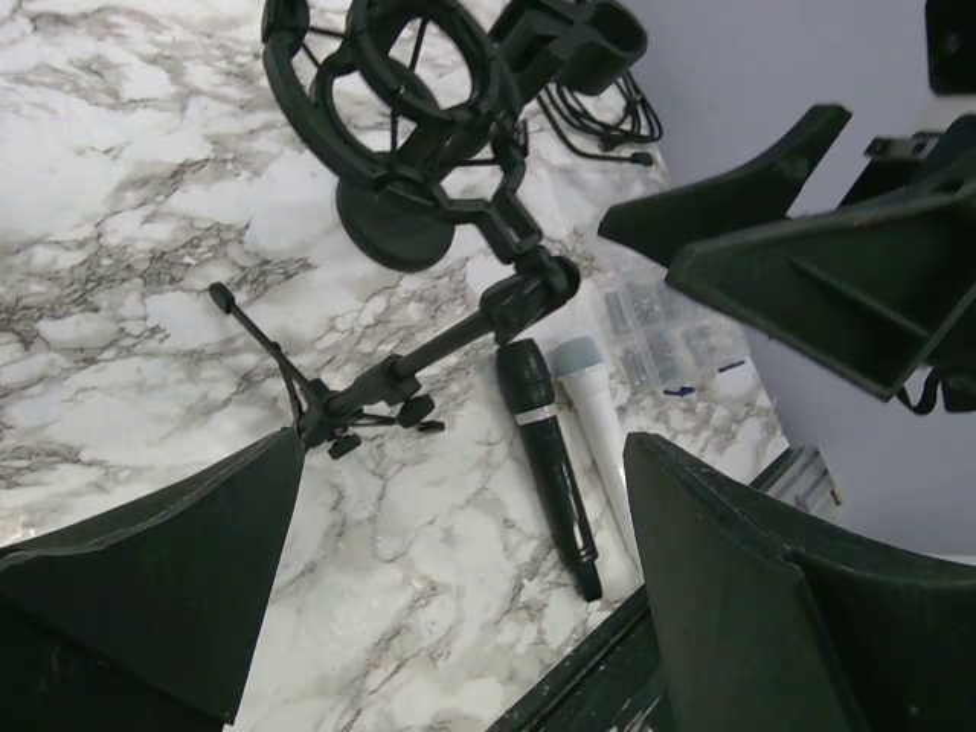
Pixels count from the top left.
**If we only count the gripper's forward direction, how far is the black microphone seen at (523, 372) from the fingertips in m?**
0.248 meters.

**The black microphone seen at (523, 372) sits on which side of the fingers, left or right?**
Right.

